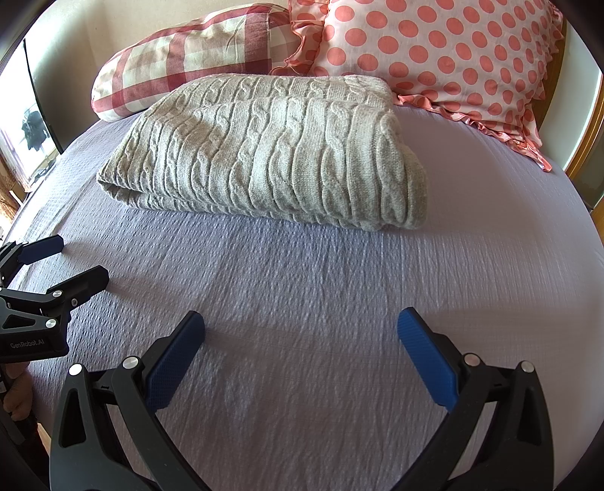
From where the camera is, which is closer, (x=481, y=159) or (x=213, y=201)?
(x=213, y=201)

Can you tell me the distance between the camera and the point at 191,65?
0.228 m

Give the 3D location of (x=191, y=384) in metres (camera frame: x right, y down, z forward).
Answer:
(-0.052, 0.065, 0.085)

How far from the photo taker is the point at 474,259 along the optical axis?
121 mm

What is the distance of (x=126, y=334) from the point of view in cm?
9.4

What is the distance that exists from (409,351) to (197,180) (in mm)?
133

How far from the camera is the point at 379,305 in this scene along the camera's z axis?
0.353 ft

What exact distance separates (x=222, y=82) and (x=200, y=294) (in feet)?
0.470

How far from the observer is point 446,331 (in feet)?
0.319

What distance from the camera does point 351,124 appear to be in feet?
0.315

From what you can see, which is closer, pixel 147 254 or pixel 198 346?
pixel 198 346

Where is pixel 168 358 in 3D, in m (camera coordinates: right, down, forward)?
(-0.049, 0.041, 0.066)

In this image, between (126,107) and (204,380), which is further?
(126,107)

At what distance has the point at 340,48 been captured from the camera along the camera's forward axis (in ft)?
0.711

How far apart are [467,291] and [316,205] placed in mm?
100

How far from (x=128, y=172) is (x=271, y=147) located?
0.105m

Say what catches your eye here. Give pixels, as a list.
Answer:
- window (25, 150)

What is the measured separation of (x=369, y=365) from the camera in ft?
0.298
